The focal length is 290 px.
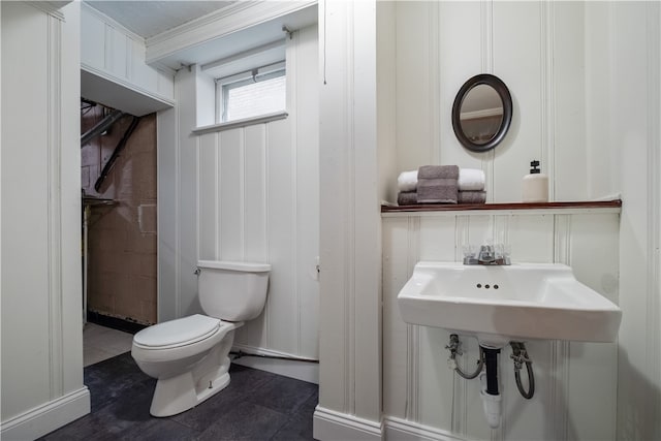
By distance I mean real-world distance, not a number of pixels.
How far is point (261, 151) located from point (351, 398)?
57.1 inches

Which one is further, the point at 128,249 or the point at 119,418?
the point at 128,249

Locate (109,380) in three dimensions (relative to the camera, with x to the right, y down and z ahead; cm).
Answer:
(-130, 95, 170)

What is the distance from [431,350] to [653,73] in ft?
3.73

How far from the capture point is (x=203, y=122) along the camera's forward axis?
211 cm

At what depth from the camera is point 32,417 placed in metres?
1.22

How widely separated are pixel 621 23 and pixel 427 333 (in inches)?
51.4

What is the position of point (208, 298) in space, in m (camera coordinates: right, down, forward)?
(-0.75, 0.48, 1.75)

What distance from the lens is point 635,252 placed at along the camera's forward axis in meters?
0.89

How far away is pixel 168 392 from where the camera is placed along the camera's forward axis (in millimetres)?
1397

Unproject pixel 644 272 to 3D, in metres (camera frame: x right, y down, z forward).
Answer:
(0.94, 0.15, 0.86)

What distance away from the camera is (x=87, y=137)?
2.41 meters

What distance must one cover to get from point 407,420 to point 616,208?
110 centimetres

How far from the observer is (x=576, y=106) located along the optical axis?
120 centimetres

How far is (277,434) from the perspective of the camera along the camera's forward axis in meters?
1.26

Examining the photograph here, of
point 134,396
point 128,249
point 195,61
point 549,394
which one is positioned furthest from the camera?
point 128,249

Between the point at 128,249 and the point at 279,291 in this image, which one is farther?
the point at 128,249

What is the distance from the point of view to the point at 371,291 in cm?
118

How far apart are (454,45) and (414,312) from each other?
129 cm

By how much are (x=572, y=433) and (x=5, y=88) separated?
2.55 metres

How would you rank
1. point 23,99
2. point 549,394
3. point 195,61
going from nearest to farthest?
point 549,394
point 23,99
point 195,61

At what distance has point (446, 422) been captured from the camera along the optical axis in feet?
3.74
